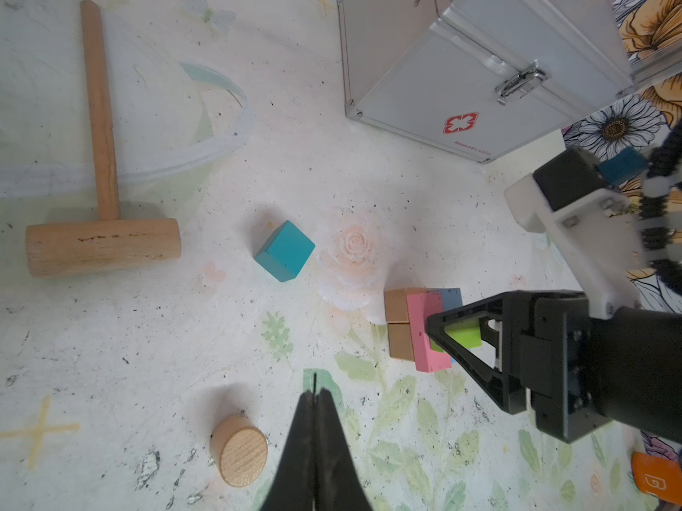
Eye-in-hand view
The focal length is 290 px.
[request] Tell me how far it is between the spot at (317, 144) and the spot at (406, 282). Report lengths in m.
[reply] 0.161 m
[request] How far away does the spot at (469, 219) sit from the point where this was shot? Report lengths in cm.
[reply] 39.6 cm
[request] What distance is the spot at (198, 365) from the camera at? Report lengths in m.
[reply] 0.190 m
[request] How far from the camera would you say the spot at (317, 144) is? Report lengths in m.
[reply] 0.281 m
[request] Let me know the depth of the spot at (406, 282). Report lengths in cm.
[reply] 31.1 cm
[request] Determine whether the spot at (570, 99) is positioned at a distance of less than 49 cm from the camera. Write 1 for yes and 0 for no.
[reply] 1
